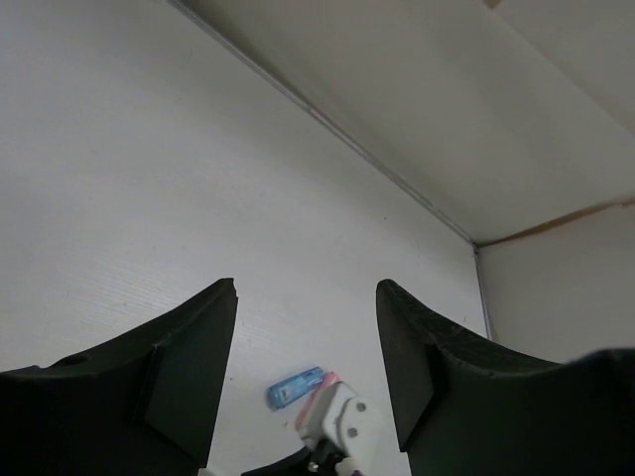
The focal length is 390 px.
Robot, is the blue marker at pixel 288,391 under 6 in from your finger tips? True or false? false
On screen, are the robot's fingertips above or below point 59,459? above
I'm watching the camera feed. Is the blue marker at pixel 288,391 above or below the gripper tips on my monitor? below
